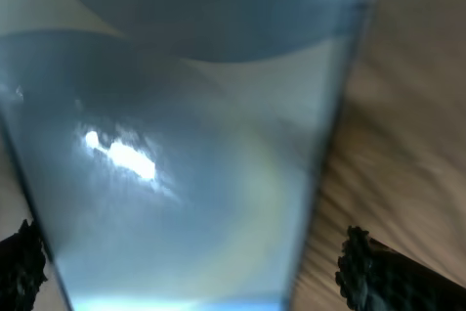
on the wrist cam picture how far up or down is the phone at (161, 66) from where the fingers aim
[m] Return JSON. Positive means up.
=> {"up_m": 0.055}
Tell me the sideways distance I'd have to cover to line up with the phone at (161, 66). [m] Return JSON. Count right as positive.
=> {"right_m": -0.007}
